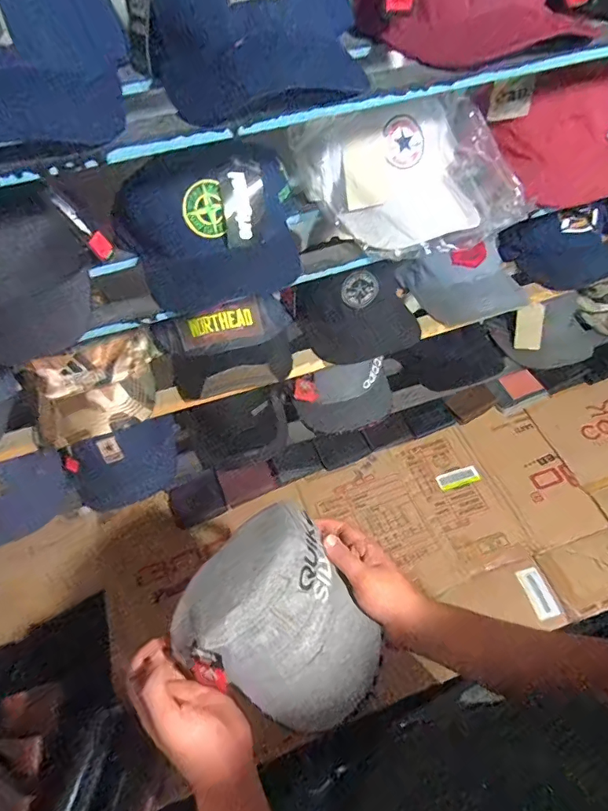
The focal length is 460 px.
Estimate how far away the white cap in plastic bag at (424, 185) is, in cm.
50.5
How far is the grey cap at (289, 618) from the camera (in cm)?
46.2
